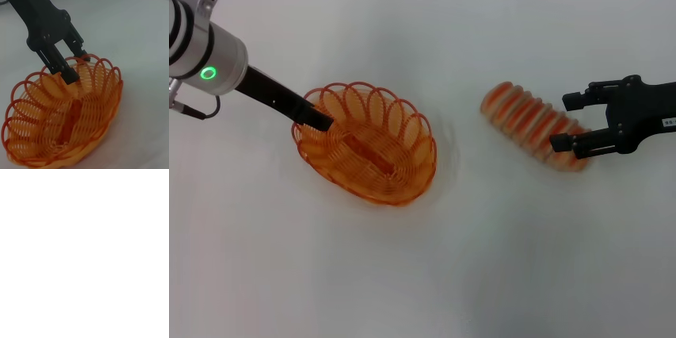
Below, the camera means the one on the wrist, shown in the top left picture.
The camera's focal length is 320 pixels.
**Tell me the distance from the camera to the point at column 130, row 89. Give it in inches. No need to be exact. Write numbers in words.**
Seventeen inches

**Estimate the camera's range to the point at column 8, row 24. Give it in inches. No need to be exact. Write numbers in words.**
Twenty-eight inches

**Checking: how far is the point at column 112, row 100 from my camera right now? Give it in inches. No need to be exact. Write numbers in words.**
Fifteen inches

**How far is the point at column 52, row 135 from where the picture was taken? Give it in inches. No need to be exact. Write numbers in words.**
Fifteen inches

**The point at column 60, row 93 and the point at column 40, row 21: which of them is farther from the lens?**
The point at column 60, row 93

**If I'm looking through this camera, how far away is the point at column 2, row 153? Give it in inches. No need to be exact. Write numbers in words.**
Fifteen inches

